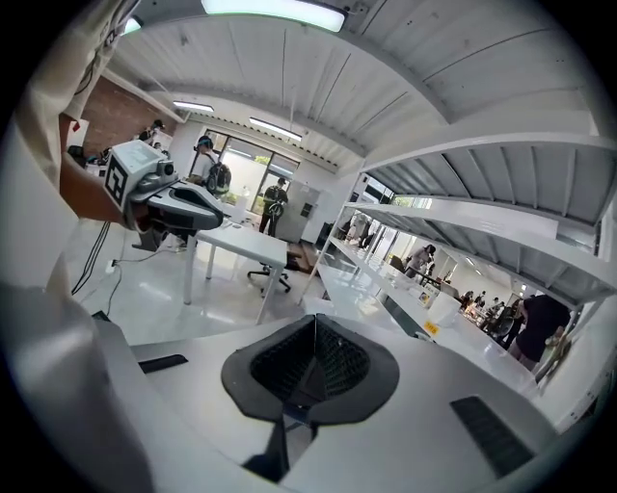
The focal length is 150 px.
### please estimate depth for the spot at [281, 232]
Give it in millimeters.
4316 millimeters.

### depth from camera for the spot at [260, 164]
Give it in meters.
4.262 meters.

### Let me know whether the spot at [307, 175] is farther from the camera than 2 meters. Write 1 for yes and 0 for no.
1

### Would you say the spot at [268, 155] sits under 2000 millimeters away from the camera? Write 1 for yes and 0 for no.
0

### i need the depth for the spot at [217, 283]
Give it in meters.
1.534 meters.

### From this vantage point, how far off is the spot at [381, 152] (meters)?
2.199 meters.

